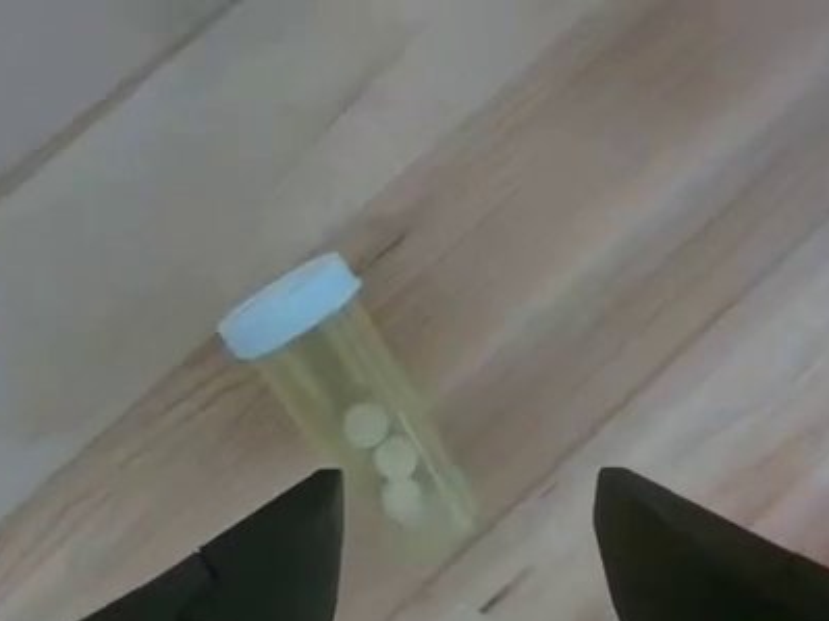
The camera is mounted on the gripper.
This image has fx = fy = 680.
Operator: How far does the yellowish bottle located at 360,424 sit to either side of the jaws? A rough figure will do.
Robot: Left 0.02 m.
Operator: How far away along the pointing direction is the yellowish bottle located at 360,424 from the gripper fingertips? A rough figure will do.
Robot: About 0.04 m.
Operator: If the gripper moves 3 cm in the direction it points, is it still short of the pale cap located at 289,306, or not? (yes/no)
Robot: No.
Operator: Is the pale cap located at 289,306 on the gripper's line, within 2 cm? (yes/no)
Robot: No.
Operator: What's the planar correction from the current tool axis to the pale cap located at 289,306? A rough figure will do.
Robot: Left 0.03 m, up 0.03 m.
